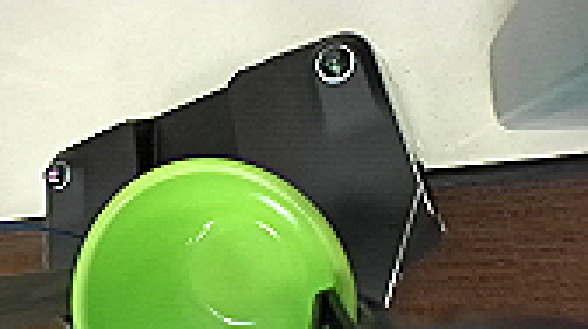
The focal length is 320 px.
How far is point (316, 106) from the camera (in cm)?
43.4
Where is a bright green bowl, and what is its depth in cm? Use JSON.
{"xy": [211, 253], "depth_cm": 17.3}
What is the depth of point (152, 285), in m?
0.16
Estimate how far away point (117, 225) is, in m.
0.15
